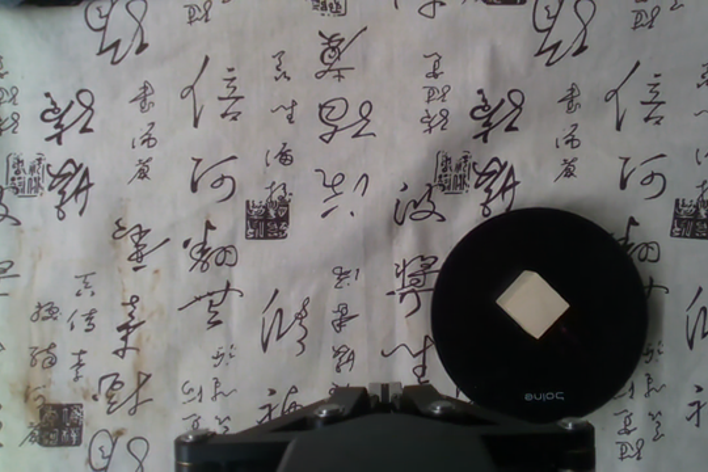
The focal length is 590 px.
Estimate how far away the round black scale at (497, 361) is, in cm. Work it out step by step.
True size ≈ 14.9 cm
Edge pixels: (432, 315), (647, 315)
Apparent size = 647 - 432 = 215 px
Distance from the camera = focal length · true size / apparent size = 590 · 14.9 / 215 = 40.9 cm
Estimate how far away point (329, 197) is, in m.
0.422
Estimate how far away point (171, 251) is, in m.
0.424
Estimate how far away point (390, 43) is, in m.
0.418
